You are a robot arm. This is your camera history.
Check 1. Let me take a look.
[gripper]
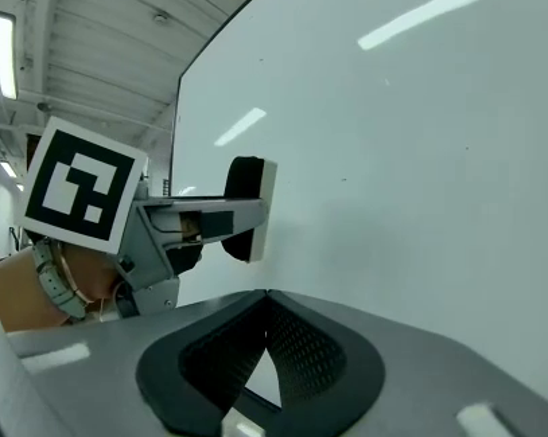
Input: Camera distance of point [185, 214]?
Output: 13.9 cm
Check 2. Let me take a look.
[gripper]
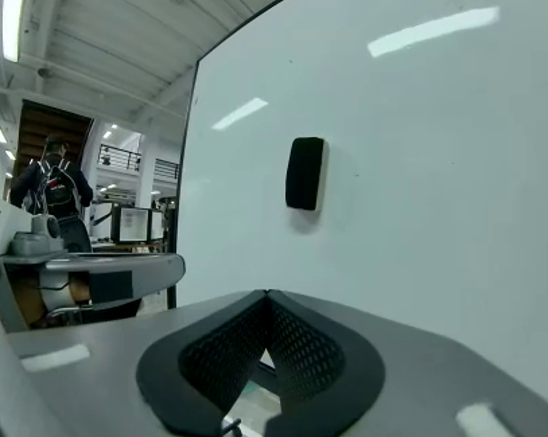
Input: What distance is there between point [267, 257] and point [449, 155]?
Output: 31.4 cm
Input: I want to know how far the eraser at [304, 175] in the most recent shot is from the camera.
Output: 28.8 cm
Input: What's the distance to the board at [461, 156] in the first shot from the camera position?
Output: 13.6 cm
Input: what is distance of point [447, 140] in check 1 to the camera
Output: 14.2 cm
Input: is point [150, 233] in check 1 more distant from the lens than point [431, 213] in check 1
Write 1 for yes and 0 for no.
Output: 0
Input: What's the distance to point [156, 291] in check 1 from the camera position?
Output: 14.0 cm
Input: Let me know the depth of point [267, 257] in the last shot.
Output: 36.2 cm
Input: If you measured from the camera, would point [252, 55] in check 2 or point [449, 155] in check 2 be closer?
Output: Point [449, 155] in check 2
